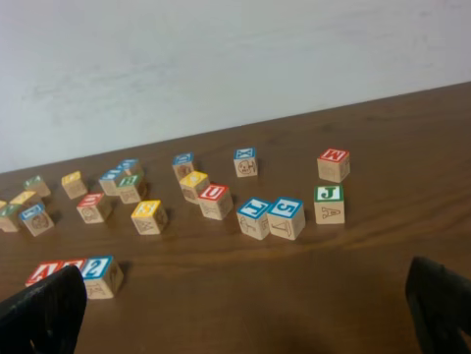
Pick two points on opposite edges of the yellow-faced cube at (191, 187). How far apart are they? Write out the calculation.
True size ≈ 4.0 cm
Endpoints: (185, 198), (200, 172)
Apparent size = sqrt((200 - 185)^2 + (198 - 172)^2) = 30 px
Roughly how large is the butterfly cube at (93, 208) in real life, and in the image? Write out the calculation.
True size ≈ 4.1 cm
Endpoints: (92, 193), (95, 223)
Apparent size = sqrt((95 - 92)^2 + (223 - 193)^2) = 30 px
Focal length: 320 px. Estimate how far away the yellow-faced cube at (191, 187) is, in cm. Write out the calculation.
Depth = focal length * true size / apparent size = 320 * 4.0 / 30 = 42.7 cm
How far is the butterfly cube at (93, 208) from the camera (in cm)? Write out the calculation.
Depth = focal length * true size / apparent size = 320 * 4.1 / 30 = 43.7 cm
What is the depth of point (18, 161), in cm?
67.8
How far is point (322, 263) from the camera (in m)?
0.30
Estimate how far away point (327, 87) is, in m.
0.58
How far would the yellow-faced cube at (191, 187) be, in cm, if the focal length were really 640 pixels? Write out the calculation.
Depth = focal length * true size / apparent size = 640 * 4.0 / 30 = 85.3 cm
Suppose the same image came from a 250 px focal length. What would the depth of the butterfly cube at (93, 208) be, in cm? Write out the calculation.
Depth = focal length * true size / apparent size = 250 * 4.1 / 30 = 34.2 cm
